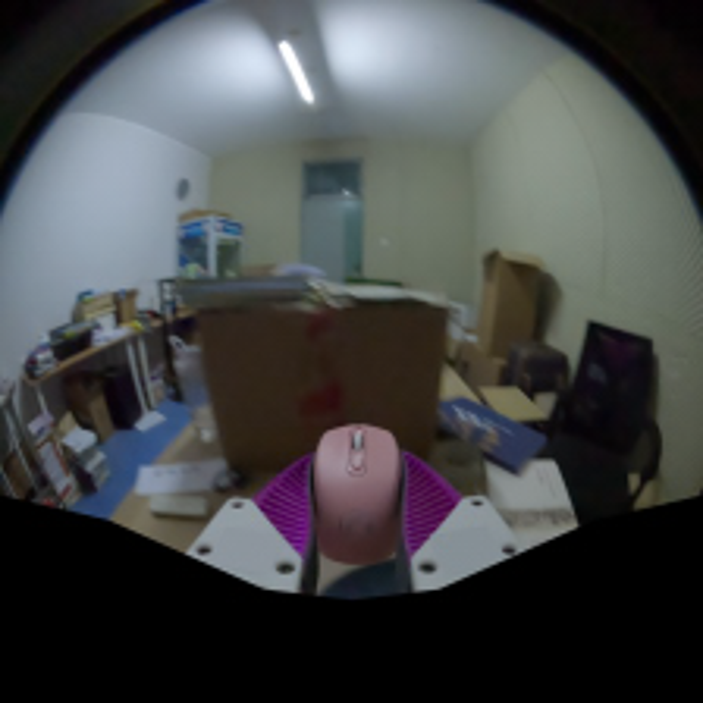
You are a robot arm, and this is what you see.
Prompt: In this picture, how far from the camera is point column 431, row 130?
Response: About 110.3 inches.

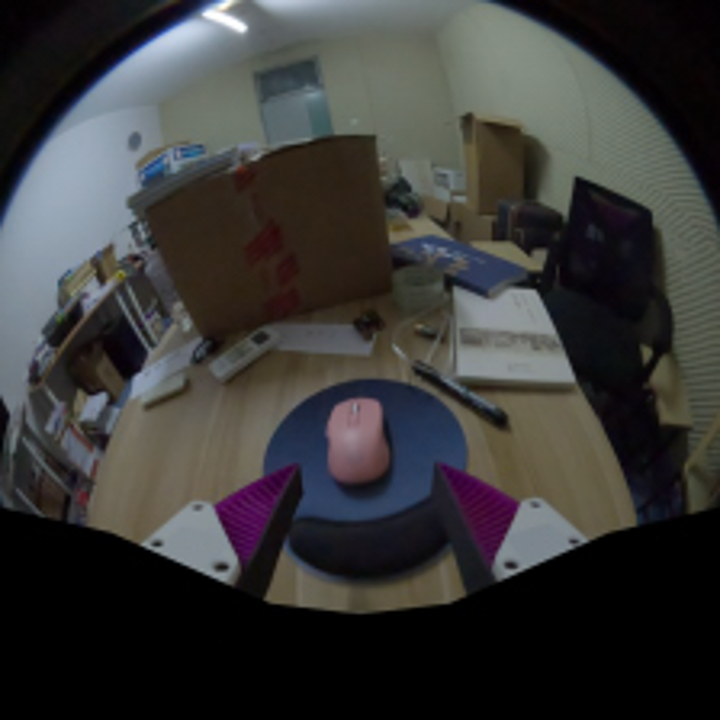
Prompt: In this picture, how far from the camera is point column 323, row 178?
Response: About 14.9 inches.

